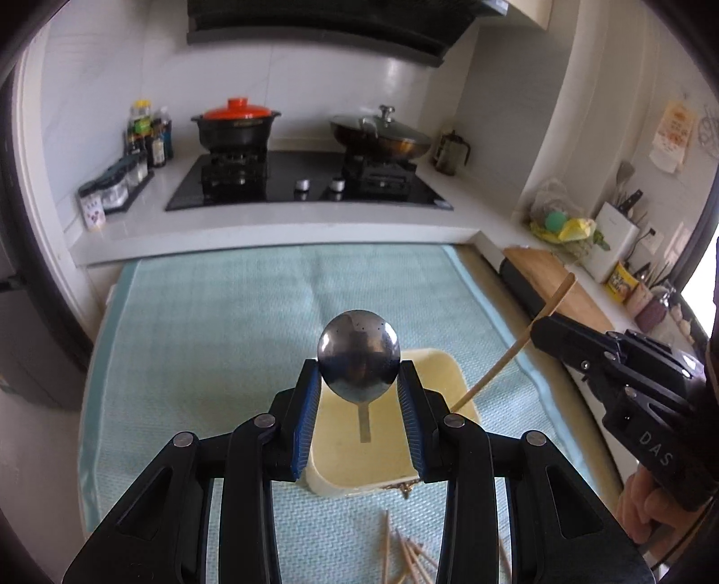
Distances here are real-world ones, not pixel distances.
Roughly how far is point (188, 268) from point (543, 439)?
0.56 m

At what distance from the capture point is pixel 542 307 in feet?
1.66

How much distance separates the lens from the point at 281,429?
76 millimetres

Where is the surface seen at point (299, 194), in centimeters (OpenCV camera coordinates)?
(-13.9, -24.5, 62.0)

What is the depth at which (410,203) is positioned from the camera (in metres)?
0.70

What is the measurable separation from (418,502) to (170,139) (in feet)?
3.83

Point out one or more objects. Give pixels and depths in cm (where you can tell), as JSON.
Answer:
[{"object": "red-lidded pot", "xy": [236, 126], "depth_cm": 53.5}, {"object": "wok", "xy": [382, 135], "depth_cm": 60.8}, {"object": "teal mat", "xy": [225, 324], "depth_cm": 40.2}, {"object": "chopstick", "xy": [508, 355]}, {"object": "open cream utensil box", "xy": [450, 378], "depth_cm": 27.4}, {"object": "steel spoon", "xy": [358, 357], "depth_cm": 11.0}]

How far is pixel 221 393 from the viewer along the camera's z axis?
323 mm

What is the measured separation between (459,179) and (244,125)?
82.5cm

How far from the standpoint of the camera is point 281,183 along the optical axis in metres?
0.65

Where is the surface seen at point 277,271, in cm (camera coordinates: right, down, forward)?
(-14.8, -5.0, 50.5)

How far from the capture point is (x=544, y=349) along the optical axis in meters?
0.12

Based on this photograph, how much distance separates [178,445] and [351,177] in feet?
2.63

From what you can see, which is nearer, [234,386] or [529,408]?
[234,386]

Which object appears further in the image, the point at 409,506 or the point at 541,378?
the point at 541,378

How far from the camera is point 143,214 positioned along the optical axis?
1.561ft

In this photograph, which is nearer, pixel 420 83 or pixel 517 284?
pixel 517 284

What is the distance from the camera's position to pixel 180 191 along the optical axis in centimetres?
55.7
